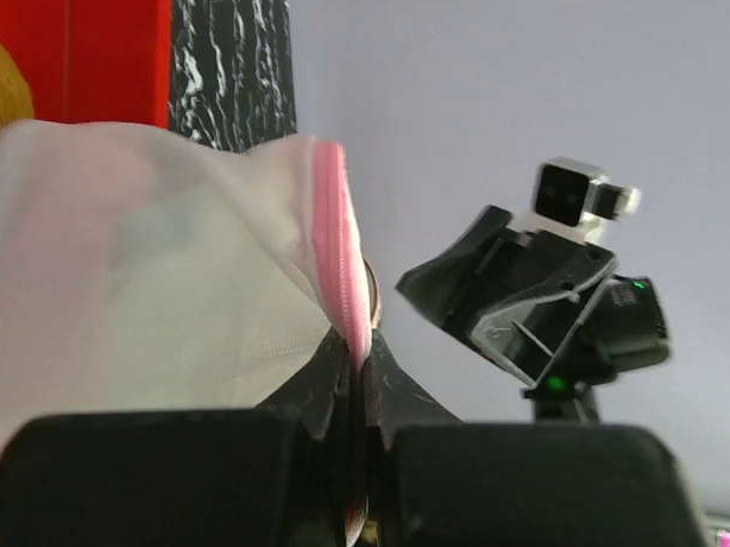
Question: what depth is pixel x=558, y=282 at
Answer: Pixel x=558, y=282 sits about 11.1 inches away.

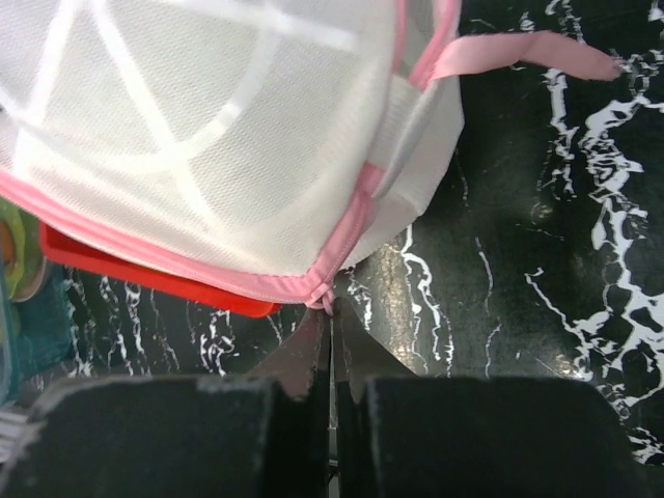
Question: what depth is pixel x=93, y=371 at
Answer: Pixel x=93, y=371 sits about 20.5 inches away.

